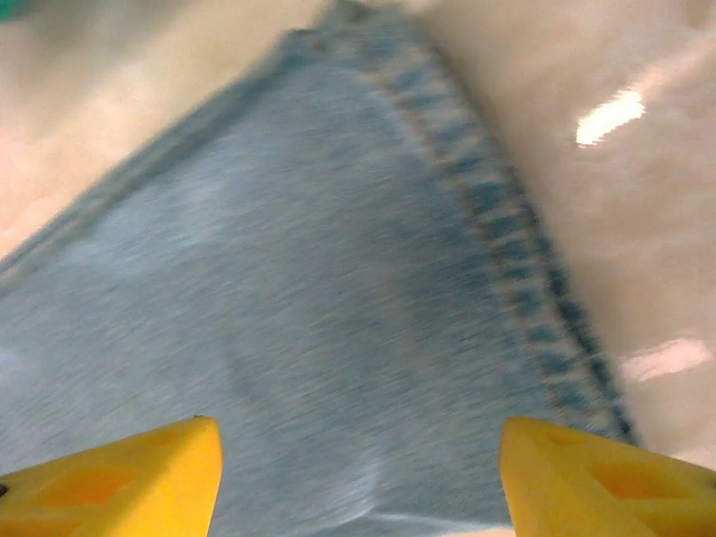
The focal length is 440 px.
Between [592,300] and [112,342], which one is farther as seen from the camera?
[112,342]

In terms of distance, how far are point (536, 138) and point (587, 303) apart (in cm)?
5.4

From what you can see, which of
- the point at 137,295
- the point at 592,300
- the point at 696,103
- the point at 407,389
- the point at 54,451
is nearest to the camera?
the point at 696,103

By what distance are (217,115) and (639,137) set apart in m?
0.136

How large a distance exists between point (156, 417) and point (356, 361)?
0.390ft

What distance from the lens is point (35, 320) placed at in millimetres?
228

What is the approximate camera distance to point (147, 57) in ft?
0.528

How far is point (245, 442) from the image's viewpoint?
20.5 cm

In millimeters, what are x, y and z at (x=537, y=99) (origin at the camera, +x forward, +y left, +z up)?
(125, -51, 50)

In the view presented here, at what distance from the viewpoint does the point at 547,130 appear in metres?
0.127

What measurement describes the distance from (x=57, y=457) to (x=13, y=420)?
0.035 metres

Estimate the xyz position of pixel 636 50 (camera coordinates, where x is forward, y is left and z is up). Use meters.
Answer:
(0.115, -0.073, 0.059)

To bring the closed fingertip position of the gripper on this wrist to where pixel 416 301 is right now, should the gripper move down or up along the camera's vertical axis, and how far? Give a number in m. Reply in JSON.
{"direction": "up", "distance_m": 0.025}

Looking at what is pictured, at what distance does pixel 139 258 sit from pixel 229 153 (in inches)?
2.69

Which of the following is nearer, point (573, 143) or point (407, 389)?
point (573, 143)

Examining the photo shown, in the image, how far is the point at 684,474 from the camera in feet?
0.218

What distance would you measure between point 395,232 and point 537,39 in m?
0.070

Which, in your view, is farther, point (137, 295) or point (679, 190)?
point (137, 295)

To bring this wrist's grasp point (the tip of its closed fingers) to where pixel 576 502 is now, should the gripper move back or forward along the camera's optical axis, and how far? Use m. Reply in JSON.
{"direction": "back", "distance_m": 0.030}

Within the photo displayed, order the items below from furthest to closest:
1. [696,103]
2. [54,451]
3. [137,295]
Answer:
[54,451], [137,295], [696,103]

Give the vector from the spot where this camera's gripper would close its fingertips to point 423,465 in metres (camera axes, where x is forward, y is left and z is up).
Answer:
(0.084, -0.026, -0.043)

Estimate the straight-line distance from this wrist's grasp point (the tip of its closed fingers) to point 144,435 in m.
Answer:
0.042

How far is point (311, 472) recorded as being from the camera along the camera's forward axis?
198mm

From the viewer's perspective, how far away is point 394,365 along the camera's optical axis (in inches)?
6.60

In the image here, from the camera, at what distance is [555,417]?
0.501ft

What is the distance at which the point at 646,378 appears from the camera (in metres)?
0.140

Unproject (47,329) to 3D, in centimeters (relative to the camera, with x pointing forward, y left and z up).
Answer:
(22.7, 16.2, -2.9)
